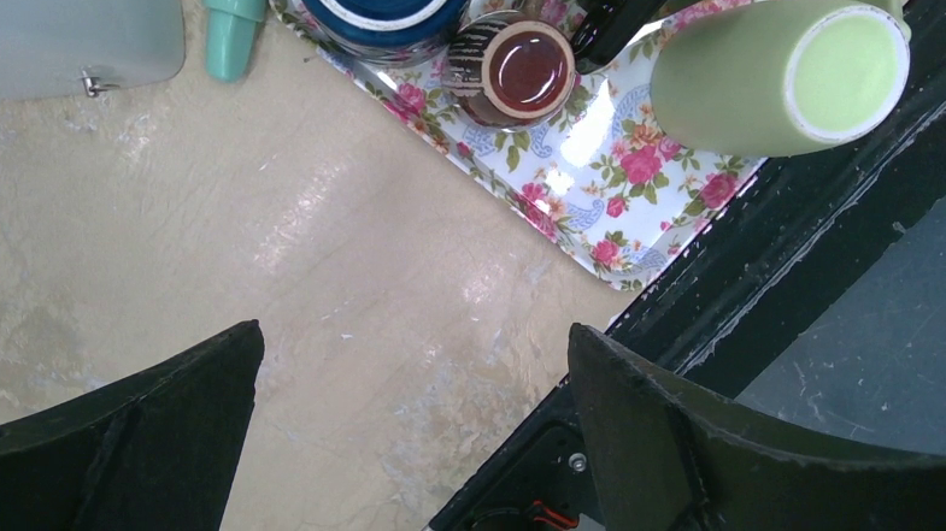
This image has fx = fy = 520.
Input: If the image were mirrored left-to-right, which side would the dark blue mug near column 387, row 0 be on relative to the green mug near column 781, row 74, left or right?
Output: right
Input: Reading the scene right to left like a line of text, which comes first, the dark blue mug near column 387, row 0 or the green mug near column 781, row 74?
Output: the green mug
Input: Which side should I shove the floral tray near column 617, row 193 from, right or left, so it slides out of the frame across the closer side edge?
Output: left
